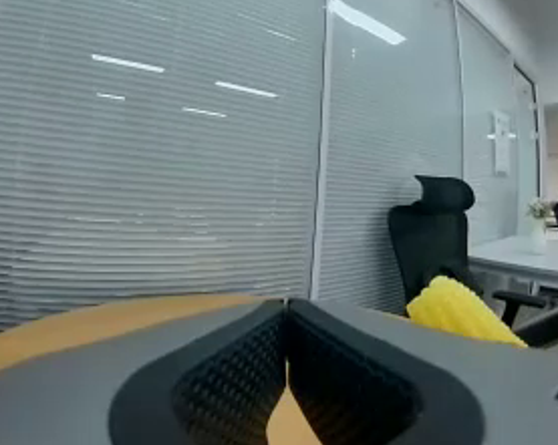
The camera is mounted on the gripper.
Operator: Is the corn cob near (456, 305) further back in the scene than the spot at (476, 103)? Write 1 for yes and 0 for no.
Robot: 0
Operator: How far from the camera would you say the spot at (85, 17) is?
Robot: Roughly 60.7 cm.
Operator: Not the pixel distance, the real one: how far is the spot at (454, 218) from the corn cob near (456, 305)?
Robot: Around 130.3 cm.
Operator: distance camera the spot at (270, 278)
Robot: The spot at (270, 278) sits about 101.0 cm away.
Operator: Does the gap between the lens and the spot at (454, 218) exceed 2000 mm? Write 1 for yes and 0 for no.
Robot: 0
